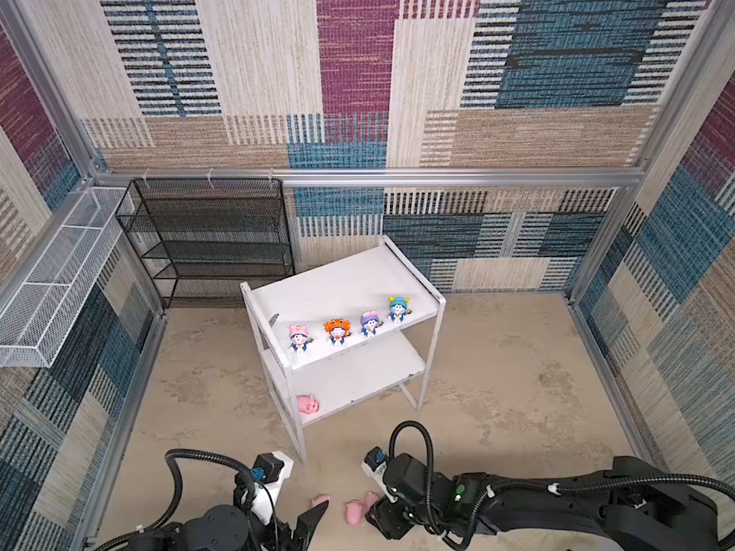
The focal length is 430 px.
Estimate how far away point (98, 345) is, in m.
0.98
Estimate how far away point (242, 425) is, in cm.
98.8
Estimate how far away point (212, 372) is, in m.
1.08
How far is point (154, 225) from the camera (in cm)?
103.2
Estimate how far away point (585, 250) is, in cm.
116.4
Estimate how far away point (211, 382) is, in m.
1.07
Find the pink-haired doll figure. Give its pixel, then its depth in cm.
(298, 338), 66.6 cm
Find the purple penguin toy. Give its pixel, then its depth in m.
(369, 321), 0.683 m
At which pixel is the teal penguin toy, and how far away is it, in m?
(398, 306), 0.701 m
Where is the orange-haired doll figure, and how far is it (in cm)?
(337, 329), 67.1 cm
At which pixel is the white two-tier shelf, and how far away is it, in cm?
(340, 330), 67.2 cm
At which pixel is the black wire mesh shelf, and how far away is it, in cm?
(198, 240), 111.9 cm
